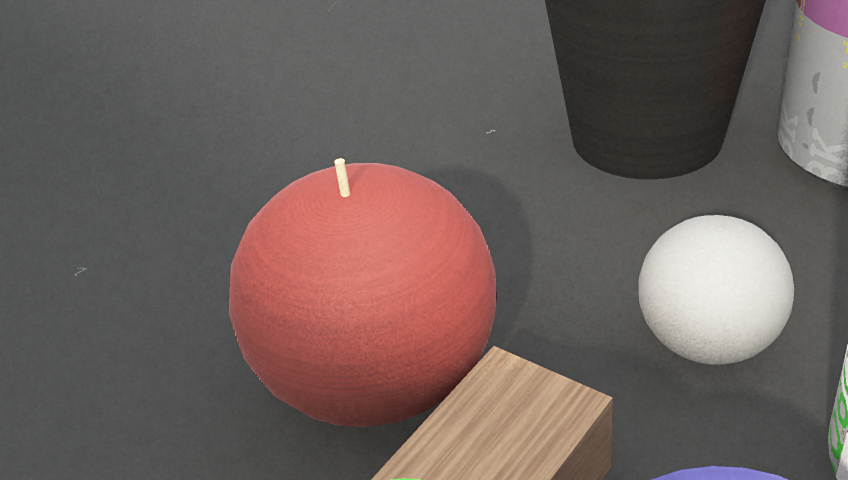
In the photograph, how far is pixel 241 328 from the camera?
0.26 metres

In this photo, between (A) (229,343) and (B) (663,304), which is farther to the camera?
(A) (229,343)

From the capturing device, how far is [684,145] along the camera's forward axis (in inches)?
13.97

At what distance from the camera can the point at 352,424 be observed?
26.7cm

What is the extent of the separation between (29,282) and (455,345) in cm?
18.0

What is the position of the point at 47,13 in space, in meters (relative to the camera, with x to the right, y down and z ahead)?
(-0.205, -0.123, 0.541)

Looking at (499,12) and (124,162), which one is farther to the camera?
(499,12)

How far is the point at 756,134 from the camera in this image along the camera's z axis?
382mm

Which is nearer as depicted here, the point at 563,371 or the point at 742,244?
the point at 742,244

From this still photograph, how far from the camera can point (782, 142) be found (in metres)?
0.36

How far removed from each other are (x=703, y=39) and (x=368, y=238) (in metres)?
0.14

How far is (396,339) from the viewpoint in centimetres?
24.5

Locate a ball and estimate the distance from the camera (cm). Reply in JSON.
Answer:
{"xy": [716, 289], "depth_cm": 26.4}

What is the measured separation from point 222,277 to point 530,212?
11.2cm

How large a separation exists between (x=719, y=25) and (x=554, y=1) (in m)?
0.06

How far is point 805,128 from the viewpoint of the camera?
13.55 inches

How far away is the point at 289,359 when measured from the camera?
0.25m

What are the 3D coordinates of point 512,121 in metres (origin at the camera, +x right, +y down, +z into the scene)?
(0.036, -0.049, 0.407)
